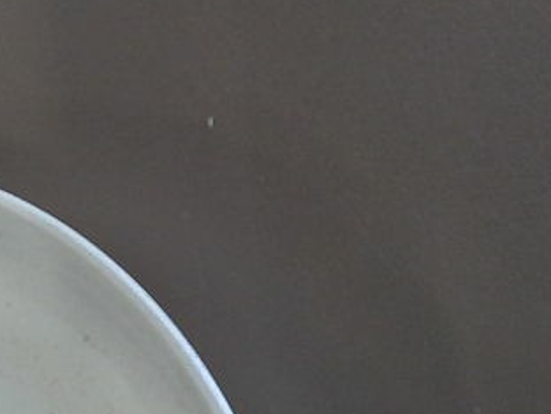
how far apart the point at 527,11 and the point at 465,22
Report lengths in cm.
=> 1.2 centimeters
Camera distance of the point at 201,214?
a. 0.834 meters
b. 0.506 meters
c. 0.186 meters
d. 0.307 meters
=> c. 0.186 meters
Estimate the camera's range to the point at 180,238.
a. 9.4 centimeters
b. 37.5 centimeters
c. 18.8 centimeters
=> c. 18.8 centimeters
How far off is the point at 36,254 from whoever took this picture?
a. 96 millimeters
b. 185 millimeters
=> b. 185 millimeters
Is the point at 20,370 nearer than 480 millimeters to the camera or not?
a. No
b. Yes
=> b. Yes
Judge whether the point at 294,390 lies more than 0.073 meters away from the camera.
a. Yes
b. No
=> a. Yes
